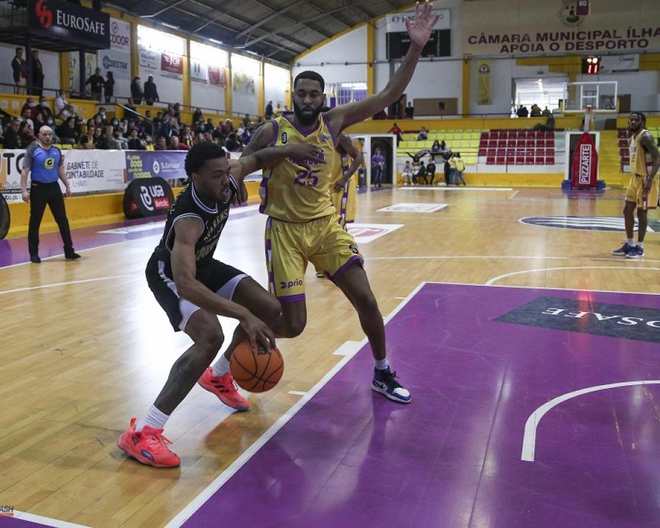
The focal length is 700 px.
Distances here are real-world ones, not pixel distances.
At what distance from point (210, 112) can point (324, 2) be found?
7674mm

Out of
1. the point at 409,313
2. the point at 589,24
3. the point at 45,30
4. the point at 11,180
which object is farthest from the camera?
the point at 589,24

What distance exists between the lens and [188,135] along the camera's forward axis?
2122 cm

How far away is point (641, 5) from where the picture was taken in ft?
107

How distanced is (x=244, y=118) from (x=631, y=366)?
29.1m

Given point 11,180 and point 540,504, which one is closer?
point 540,504

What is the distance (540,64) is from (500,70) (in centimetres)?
198

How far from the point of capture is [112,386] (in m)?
4.34

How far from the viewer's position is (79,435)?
3.60 m

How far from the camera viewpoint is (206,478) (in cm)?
308

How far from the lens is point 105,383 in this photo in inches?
173

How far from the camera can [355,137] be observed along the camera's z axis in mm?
29266

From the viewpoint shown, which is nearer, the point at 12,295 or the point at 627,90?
the point at 12,295

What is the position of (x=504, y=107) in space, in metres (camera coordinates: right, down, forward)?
(9.04, -8.13, 36.31)

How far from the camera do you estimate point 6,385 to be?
4.39m

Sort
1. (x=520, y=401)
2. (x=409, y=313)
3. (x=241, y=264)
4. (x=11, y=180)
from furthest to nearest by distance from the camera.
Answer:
1. (x=11, y=180)
2. (x=241, y=264)
3. (x=409, y=313)
4. (x=520, y=401)

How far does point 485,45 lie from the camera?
34.7m

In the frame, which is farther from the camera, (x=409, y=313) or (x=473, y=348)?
(x=409, y=313)

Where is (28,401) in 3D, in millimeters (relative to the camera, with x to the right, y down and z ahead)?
(-1765, 805, 4102)

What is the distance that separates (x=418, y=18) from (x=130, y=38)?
84.0 ft

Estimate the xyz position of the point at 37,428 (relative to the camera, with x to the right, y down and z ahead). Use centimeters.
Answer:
(-154, 87, 369)

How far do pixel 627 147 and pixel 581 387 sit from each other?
29676mm

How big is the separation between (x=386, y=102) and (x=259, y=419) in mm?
1936
